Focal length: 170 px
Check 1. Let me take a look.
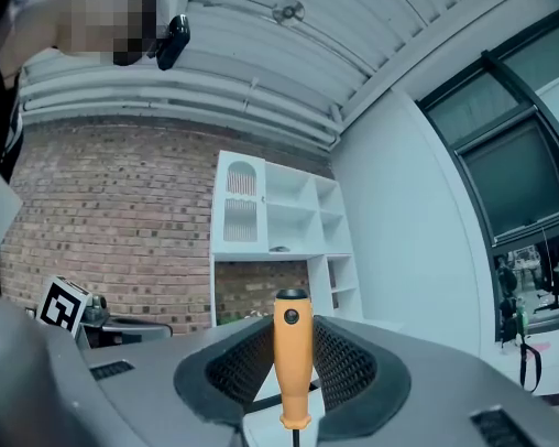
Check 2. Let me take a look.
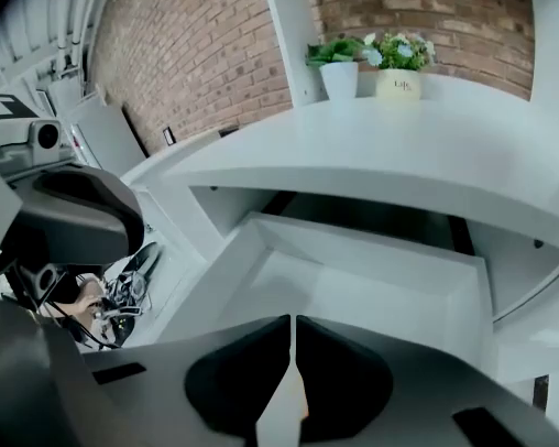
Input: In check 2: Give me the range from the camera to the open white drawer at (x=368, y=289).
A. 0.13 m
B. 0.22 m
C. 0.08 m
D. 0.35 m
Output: B.
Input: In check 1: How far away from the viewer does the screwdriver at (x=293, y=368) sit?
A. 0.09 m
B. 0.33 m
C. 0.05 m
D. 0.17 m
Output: A.
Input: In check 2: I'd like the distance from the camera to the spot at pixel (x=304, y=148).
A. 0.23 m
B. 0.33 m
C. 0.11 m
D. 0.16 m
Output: C.
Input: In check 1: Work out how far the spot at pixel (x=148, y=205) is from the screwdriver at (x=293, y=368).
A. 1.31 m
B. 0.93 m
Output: A.
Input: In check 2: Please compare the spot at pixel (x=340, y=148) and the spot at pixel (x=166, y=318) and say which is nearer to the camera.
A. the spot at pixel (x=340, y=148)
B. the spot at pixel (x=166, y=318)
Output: A.
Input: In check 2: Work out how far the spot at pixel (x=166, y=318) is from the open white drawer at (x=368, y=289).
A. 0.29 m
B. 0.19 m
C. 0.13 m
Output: A.
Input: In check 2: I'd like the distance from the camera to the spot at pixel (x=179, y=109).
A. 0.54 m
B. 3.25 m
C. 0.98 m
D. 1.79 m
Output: C.
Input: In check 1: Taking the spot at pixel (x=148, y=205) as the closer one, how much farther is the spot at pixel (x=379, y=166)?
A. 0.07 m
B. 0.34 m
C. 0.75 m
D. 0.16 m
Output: B.
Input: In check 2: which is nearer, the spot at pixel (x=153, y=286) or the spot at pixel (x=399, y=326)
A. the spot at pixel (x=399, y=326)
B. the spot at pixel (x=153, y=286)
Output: A.
